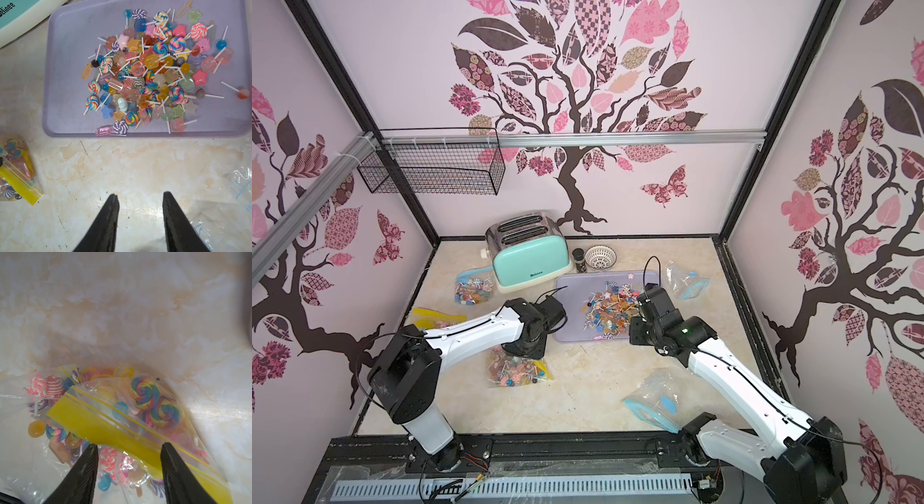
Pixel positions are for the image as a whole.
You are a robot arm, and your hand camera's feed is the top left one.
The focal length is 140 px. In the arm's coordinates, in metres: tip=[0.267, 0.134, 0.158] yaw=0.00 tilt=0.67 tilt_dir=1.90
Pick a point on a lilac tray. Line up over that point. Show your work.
Lilac tray: at (66, 65)
Going straight down, the gripper lands at: (163, 169)
Gap right in the image ≈ -0.206 m
Gap up in the image ≈ 0.195 m
Image right, in the arm's axes = (cos(yaw), sin(yaw)) = (cos(0.00), sin(0.00)) = (1.000, 0.000)
Image up, in the arm's axes = (-sin(yaw), cos(yaw)) = (0.000, 1.000)
Move = gap right · image right + gap up · image up = -0.206 · (1.000, 0.000) + 0.195 · (0.000, 1.000) = (-0.206, 0.195) m
New position = tip + move = (0.267, 0.134) + (-0.206, 0.195) = (0.061, 0.329) m
Distance to move = √((-0.206)² + 0.195²) = 0.284 m
Lined up before the move (within 0.02 m)? 0.284 ≥ 0.02, so no
